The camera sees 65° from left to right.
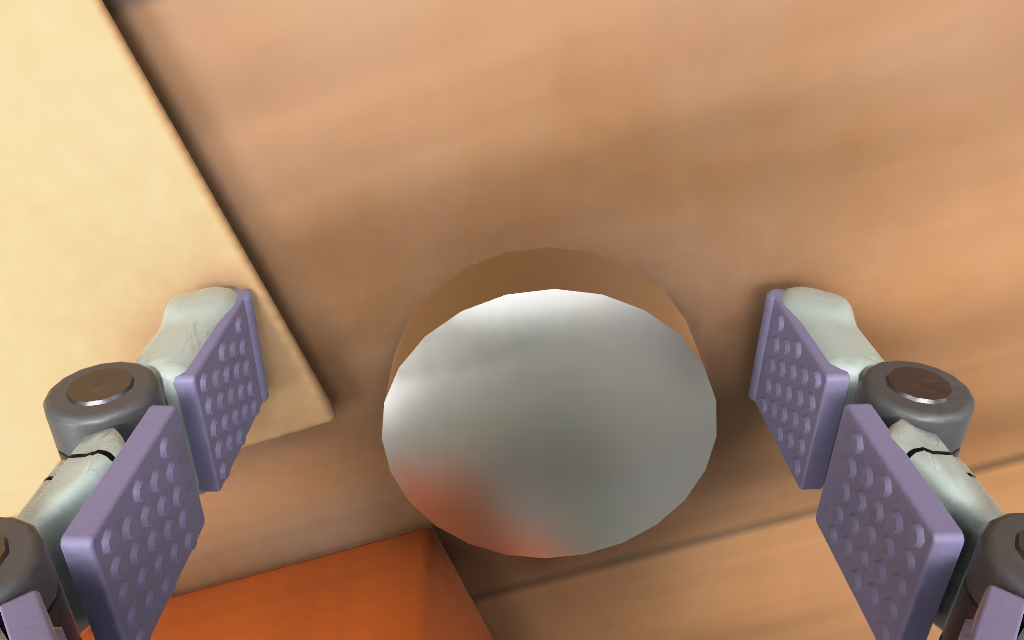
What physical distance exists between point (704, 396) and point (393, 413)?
0.054 metres

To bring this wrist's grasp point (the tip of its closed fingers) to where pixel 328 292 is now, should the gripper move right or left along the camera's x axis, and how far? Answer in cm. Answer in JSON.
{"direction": "left", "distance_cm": 3.3}

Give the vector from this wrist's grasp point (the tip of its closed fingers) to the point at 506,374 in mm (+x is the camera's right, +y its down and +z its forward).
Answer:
(-1, 1, -4)

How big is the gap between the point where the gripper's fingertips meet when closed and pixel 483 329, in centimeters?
1.0

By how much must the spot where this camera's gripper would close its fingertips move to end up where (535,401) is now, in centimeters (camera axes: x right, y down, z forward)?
(0.4, 0.6, -0.1)

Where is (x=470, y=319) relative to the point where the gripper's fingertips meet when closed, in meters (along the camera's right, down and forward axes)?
(-0.006, -0.008, -0.007)

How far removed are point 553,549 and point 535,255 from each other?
5.8 cm

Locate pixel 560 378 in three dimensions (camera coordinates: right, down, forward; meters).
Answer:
(0.008, 0.010, 0.137)

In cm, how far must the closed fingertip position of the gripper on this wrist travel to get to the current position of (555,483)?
2.5

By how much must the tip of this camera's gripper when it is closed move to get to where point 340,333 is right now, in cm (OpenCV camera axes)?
(-3.2, -0.5, 1.3)

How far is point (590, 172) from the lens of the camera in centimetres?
13.7

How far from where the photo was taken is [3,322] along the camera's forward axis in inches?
5.65

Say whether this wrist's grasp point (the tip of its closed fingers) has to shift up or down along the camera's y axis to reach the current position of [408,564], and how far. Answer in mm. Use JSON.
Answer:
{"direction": "down", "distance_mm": 43}

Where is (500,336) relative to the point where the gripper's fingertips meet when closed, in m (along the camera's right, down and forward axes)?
(-0.002, -0.005, -0.007)

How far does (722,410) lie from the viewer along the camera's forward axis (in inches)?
6.40

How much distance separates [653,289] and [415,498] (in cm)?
5.9

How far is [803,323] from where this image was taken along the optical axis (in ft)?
0.429

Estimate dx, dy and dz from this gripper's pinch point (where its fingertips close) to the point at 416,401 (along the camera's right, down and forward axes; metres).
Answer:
(-0.016, 0.006, 0.000)

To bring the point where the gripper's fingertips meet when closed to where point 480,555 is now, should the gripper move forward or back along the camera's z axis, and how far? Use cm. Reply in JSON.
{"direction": "forward", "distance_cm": 4.2}

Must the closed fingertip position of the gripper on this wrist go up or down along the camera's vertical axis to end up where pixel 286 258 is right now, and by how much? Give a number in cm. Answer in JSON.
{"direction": "up", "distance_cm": 1.9}
